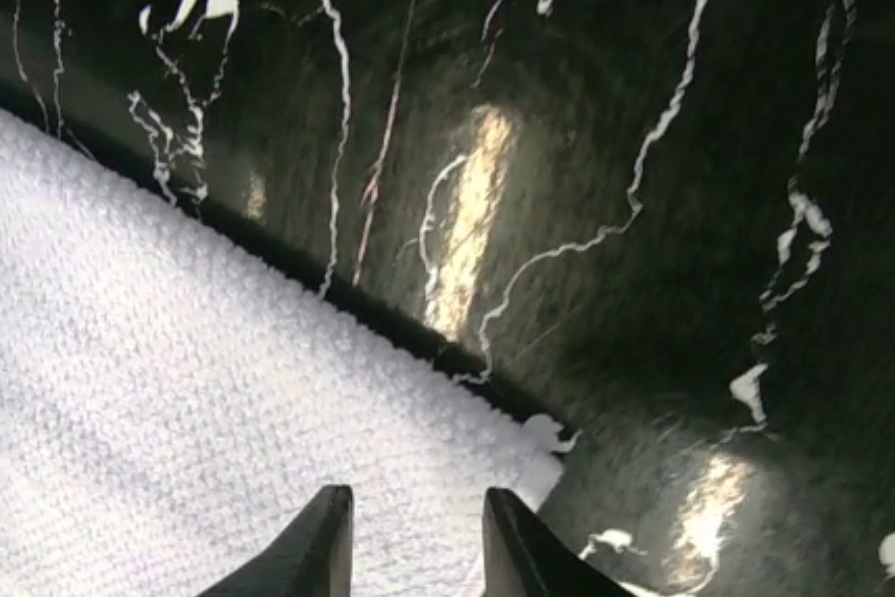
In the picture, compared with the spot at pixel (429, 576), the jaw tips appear higher.
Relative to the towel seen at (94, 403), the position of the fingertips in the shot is lower.
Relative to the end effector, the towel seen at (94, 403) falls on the left.
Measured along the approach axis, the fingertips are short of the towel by 7.6 cm.
